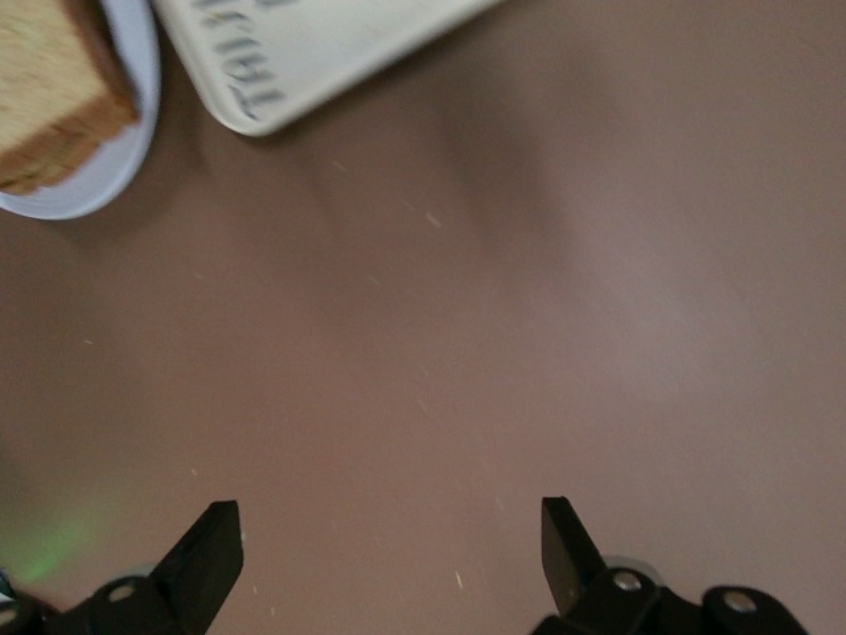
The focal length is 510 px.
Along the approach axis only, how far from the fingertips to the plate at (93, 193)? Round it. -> 21 centimetres
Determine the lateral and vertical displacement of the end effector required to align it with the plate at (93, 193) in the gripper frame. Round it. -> 22 centimetres to the left, 13 centimetres up
